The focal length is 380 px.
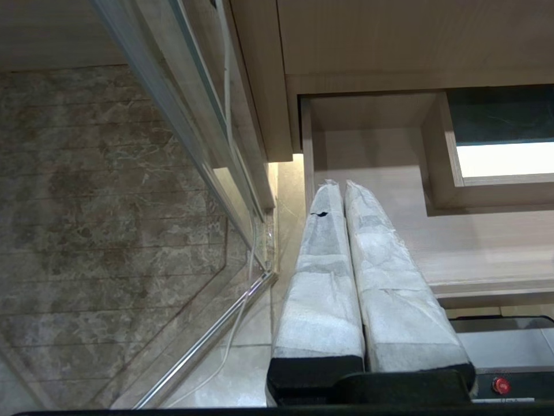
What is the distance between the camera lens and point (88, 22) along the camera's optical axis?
939 millimetres

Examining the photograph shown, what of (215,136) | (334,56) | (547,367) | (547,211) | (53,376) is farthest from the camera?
(53,376)

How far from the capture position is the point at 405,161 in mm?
765

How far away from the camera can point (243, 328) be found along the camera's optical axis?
2.972 ft

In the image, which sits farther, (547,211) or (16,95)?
(16,95)

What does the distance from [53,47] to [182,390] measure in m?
1.03

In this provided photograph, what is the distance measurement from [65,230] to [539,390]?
1.12m

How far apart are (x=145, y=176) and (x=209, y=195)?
189mm

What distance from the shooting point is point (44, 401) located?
876 mm

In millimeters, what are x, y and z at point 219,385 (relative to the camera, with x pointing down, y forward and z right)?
(409, 864, -132)

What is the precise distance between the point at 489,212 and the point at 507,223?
0.137 ft

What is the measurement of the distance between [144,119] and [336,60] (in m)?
0.73

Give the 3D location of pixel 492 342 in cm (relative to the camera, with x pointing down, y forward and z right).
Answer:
(24.6, 64.3, 39.4)

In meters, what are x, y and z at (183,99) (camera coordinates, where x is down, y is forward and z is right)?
(-0.100, 0.352, -0.086)

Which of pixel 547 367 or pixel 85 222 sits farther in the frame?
pixel 85 222

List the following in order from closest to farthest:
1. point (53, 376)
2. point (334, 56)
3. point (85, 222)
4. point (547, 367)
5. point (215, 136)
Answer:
point (215, 136), point (334, 56), point (547, 367), point (53, 376), point (85, 222)

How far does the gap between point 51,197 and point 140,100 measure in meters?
0.37

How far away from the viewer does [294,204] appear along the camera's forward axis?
3.299ft

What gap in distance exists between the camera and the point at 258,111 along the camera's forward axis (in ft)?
2.23

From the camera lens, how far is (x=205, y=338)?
877 millimetres

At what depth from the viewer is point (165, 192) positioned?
1.04 m

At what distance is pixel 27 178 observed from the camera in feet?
3.57

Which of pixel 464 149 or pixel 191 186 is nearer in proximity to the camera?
pixel 464 149
